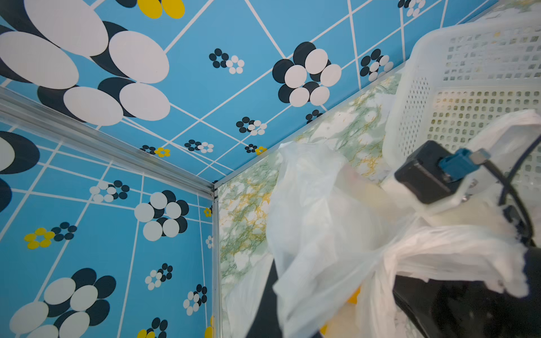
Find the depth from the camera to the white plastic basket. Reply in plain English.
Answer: The range from the camera to the white plastic basket is 14.5 inches.
